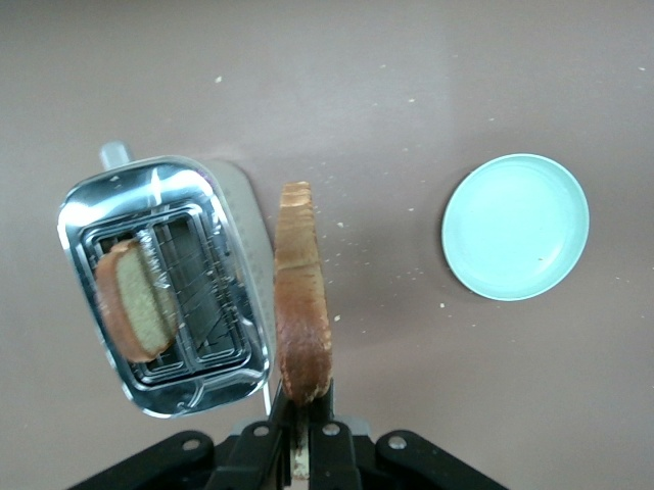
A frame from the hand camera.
What is the distance between the camera and point 431,163? -> 53 centimeters
Say the depth of point 366,375. -> 58 centimeters
How far is point 83,358 from where the picture was taken? -> 57 centimeters
How far is point 319,219 from where the picture was taken? -> 54 centimeters
